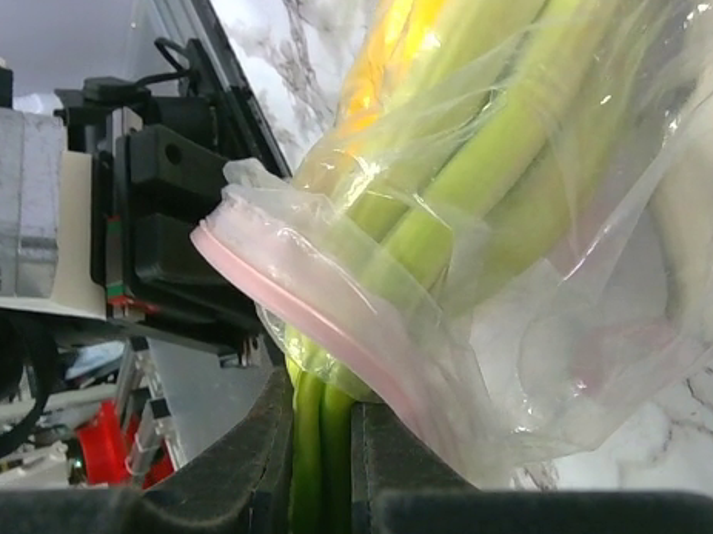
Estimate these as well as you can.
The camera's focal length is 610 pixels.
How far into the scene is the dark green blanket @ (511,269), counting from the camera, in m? not in the image
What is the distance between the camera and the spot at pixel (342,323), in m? around 0.119 m
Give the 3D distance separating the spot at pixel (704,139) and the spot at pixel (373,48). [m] around 0.112 m
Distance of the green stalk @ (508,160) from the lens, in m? around 0.151 m
